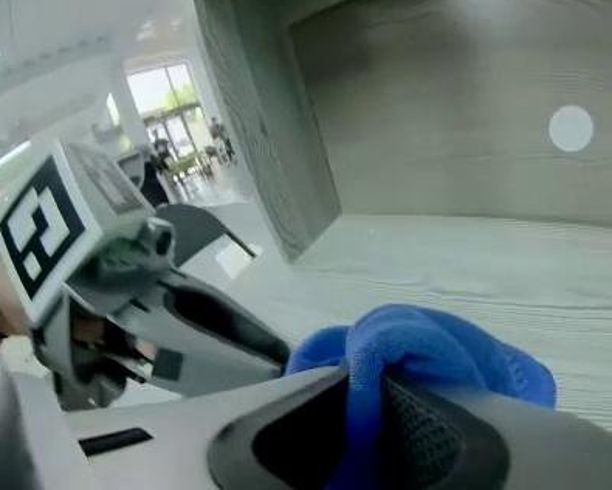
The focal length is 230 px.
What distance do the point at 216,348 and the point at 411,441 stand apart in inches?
4.03

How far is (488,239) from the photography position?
0.640ft

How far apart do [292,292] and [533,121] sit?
309 millimetres

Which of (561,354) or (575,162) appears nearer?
(561,354)

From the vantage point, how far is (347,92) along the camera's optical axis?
0.251 m

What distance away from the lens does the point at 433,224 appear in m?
0.256

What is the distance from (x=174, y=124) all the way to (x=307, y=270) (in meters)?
4.402

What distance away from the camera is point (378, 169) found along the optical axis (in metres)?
0.286

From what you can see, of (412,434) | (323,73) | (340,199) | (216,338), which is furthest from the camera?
(340,199)

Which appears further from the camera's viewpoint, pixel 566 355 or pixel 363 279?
pixel 363 279

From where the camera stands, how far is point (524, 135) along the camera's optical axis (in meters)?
0.158

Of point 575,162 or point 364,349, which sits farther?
point 575,162

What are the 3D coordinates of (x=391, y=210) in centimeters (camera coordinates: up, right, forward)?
(5.0, 11.7, 30.8)

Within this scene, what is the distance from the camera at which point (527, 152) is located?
0.164 m

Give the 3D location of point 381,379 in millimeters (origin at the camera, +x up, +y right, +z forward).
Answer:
(-57, 30, 87)

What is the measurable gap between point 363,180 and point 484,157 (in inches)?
6.25

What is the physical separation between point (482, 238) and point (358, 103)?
0.215 meters

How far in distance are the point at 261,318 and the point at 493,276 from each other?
0.220m

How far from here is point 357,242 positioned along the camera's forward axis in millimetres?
281

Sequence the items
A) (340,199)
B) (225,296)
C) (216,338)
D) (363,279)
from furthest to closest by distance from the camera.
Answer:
(340,199) > (363,279) > (225,296) > (216,338)

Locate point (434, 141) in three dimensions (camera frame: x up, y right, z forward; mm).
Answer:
(120, 141, 224)

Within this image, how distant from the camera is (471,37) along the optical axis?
0.141 meters

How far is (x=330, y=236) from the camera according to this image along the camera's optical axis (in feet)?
1.032
